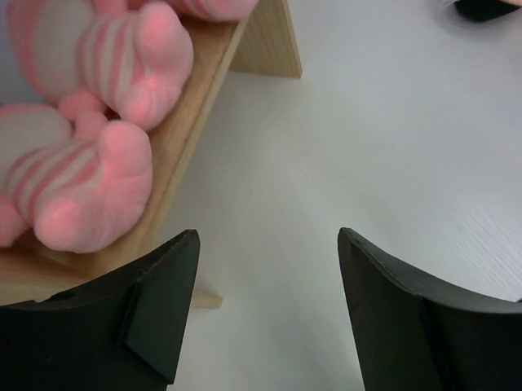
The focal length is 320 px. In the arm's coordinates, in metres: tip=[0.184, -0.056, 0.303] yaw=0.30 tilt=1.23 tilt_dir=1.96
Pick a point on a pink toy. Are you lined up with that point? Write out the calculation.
Pink toy: pixel (90, 54)
Spot straight below the gripper: (326, 284)
Offset right in the image ~ -0.155 m
Offset up in the image ~ 0.163 m
Image right, in the arm's axes = (cos(yaw), sin(yaw)) = (cos(0.30), sin(0.30)) = (0.955, 0.296)
Image up, in the arm's axes = (-sin(yaw), cos(yaw)) = (-0.296, 0.955)
Move = offset right * image right + offset up * image up = -0.155 * (0.955, 0.296) + 0.163 * (-0.296, 0.955) = (-0.196, 0.110) m
Goal = tip + move = (0.184, -0.056) + (-0.196, 0.110) = (-0.012, 0.054) m
Length of the move = sqrt((-0.196)**2 + 0.110**2) = 0.225 m
Lined up (within 0.02 m)? 0.225 >= 0.02, so no
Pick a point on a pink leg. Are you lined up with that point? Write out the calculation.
Pink leg: pixel (84, 99)
Spot straight below the gripper: (326, 284)
Offset right in the image ~ -0.177 m
Offset up in the image ~ 0.139 m
Image right, in the arm's axes = (cos(yaw), sin(yaw)) = (cos(0.30), sin(0.30)) = (0.955, 0.296)
Image up, in the arm's axes = (-sin(yaw), cos(yaw)) = (-0.296, 0.955)
Move = offset right * image right + offset up * image up = -0.177 * (0.955, 0.296) + 0.139 * (-0.296, 0.955) = (-0.210, 0.080) m
Goal = tip + move = (0.184, -0.056) + (-0.210, 0.080) = (-0.026, 0.024) m
Length of the move = sqrt((-0.210)**2 + 0.080**2) = 0.225 m
Lined up (within 0.02 m)? 0.225 >= 0.02, so no
